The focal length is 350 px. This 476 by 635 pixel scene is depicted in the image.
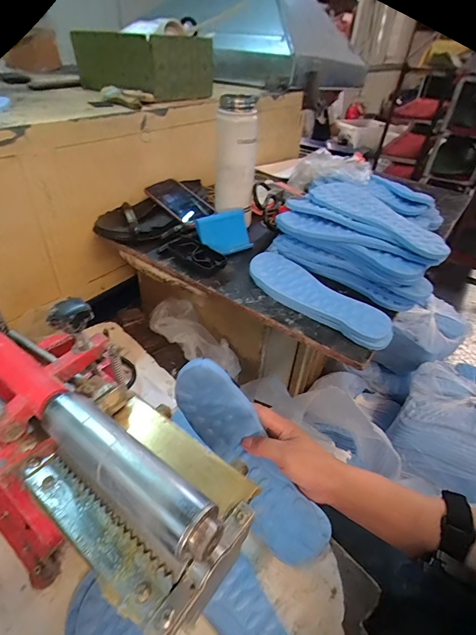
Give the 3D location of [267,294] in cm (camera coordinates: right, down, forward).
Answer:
(4.8, -3.7, 56.7)

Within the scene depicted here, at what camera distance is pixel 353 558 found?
443mm

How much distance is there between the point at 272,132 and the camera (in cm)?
111.6

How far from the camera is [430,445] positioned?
0.905m

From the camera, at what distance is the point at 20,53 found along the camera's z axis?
114.6cm

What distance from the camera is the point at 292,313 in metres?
0.536

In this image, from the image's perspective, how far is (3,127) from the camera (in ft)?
1.671

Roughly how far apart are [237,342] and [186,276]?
0.717 ft

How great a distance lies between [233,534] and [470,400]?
3.092ft

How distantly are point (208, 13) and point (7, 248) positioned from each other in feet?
3.666

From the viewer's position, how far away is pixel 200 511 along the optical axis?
227mm

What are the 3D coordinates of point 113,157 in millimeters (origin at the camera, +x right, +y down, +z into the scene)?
(-240, -309, 670)

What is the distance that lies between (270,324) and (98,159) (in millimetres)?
451

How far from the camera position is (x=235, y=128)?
0.587 meters

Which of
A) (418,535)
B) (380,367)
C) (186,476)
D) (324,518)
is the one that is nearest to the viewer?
(186,476)

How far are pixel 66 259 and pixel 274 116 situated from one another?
30.86 inches

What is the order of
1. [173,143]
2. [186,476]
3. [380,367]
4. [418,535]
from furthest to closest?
1. [380,367]
2. [173,143]
3. [418,535]
4. [186,476]

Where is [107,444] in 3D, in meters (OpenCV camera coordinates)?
(-0.099, 0.096, 0.263)

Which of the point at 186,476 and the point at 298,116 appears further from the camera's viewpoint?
the point at 298,116

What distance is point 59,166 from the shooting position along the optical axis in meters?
0.597

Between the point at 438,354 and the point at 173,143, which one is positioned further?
the point at 438,354

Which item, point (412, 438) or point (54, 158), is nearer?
point (54, 158)

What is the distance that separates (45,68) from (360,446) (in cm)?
158.5
